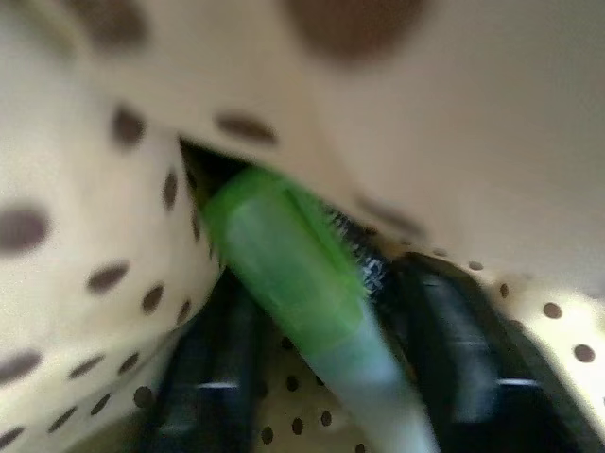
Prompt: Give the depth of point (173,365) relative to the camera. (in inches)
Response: 2.5

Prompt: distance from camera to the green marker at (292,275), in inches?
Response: 2.8

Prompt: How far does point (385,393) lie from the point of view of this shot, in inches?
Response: 3.0

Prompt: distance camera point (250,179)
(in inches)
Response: 2.6

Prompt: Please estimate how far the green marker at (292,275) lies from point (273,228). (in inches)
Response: 0.4

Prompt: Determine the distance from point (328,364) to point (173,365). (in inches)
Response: 1.2

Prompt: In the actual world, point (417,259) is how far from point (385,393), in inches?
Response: 1.1

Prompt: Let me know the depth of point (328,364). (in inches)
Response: 3.0

